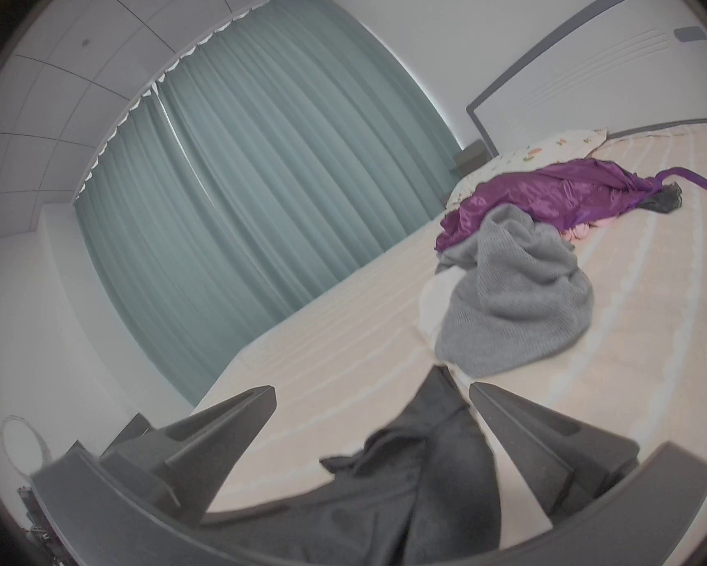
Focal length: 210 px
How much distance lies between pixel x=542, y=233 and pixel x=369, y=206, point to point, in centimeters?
128.6

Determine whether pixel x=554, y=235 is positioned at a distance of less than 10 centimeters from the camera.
no

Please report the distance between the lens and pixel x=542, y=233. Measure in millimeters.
165

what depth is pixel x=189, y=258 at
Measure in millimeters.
1398

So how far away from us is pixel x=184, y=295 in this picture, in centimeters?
146.1

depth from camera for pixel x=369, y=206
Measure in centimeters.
136.5

